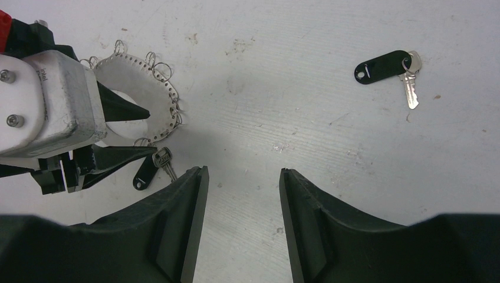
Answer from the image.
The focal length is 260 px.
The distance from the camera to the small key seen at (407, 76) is 23.0 cm.
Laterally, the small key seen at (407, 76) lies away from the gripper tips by 14.7 cm to the right.
